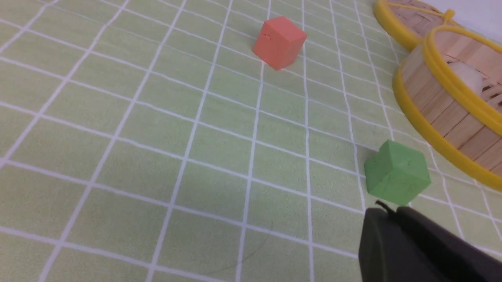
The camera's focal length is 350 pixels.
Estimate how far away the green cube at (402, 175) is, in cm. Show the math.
Physical size ≈ 5.3 cm
Opposite edges: (366, 161), (428, 186)
Size in pixels = sqrt((428 - 366)^2 + (186 - 161)^2) = 67 px
Distance from the camera = focal length * physical size / size in pixels = 350 * 5.3 / 67 = 27.7 cm
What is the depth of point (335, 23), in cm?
50.9
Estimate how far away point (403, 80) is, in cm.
42.4
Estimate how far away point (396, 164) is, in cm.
27.7
